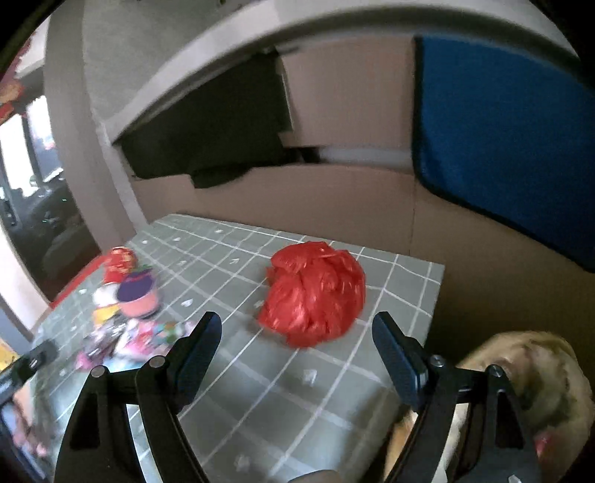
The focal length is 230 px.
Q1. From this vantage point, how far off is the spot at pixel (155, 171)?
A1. Approx. 20.0 inches.

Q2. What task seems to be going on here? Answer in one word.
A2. Tidying

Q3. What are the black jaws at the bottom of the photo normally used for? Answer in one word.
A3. Gripping

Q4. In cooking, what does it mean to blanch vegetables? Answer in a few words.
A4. Boil briefly, then cool quickly

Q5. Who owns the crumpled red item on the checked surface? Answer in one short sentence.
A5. I can't tell from the photo who owns it.

